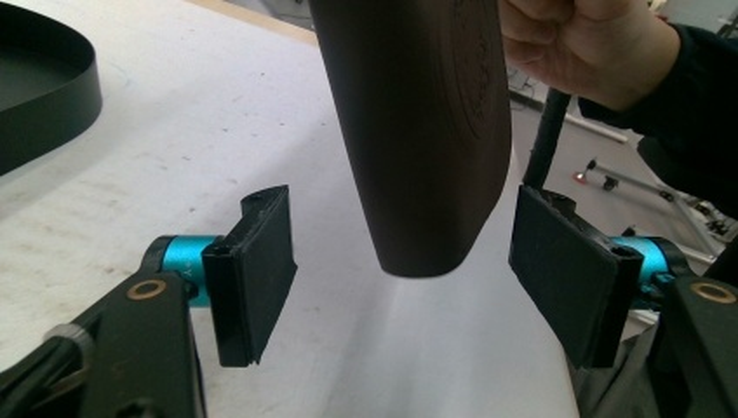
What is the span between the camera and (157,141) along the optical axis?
225 mm

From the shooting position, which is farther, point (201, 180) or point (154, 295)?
point (201, 180)

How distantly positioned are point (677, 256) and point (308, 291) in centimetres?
13.5

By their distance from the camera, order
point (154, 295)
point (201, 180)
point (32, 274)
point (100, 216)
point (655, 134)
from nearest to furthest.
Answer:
point (154, 295), point (32, 274), point (100, 216), point (201, 180), point (655, 134)

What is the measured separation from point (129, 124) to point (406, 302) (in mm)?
198

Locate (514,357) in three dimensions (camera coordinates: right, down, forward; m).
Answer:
(0.068, 0.070, 0.176)

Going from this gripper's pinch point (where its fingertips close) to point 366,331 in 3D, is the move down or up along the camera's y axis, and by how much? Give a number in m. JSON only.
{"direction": "down", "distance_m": 0.046}

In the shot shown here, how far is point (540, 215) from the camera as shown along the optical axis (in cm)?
9.6

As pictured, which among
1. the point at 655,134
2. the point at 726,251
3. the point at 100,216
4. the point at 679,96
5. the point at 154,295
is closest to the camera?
the point at 154,295

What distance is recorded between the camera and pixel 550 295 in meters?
0.092

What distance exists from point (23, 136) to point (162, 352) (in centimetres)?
19.2

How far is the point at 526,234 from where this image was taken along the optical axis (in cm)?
10.6

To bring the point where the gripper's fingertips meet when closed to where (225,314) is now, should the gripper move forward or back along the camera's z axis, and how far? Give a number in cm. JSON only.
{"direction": "back", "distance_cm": 3.9}

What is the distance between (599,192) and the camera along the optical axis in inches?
78.25

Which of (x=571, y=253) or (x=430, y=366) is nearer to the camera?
(x=571, y=253)

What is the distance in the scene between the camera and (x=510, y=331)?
0.615 feet

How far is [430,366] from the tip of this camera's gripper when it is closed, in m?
0.079

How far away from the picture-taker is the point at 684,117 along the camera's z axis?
0.258m

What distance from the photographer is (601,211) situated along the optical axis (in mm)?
1822

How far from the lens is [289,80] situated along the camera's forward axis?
0.339 metres

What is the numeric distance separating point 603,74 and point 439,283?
173 mm

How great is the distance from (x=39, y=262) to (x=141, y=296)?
125mm

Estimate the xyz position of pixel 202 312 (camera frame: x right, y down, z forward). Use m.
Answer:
(-0.066, 0.041, 0.149)

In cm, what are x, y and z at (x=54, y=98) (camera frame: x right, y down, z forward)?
(-15.7, -5.5, 18.7)

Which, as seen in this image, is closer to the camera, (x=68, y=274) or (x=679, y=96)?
(x=68, y=274)

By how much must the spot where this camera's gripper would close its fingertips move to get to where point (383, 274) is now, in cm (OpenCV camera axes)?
(-0.2, 2.6, 8.1)

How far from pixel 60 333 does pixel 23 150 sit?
173 mm
